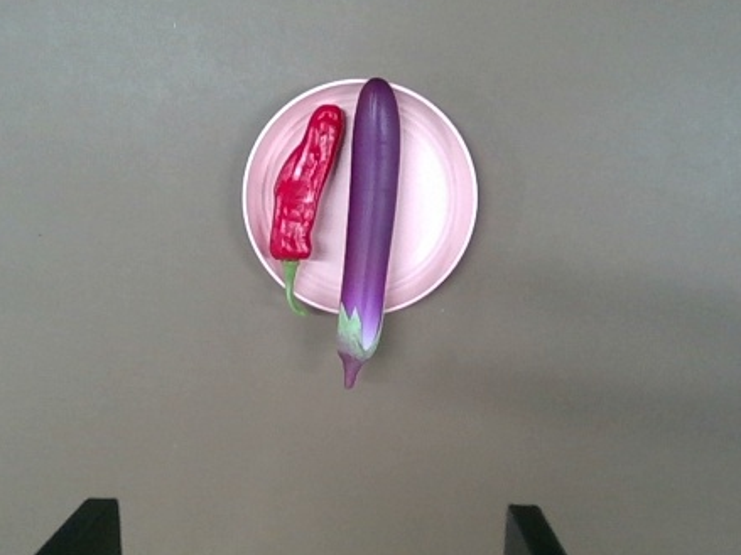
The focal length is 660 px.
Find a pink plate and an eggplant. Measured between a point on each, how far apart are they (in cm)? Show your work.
Pink plate: at (443, 204), depth ≈ 56.3 cm
Eggplant: at (367, 211), depth ≈ 53.0 cm
Difference across the image ≈ 6.7 cm
Depth difference = 56.3 - 53.0 = 3.3 cm
Distance = √(difference across the image² + depth difference²) = √(6.7² + 3.3²) = 7.5 cm
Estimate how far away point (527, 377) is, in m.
0.60
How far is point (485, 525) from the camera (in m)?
0.63
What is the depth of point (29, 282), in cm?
60.3
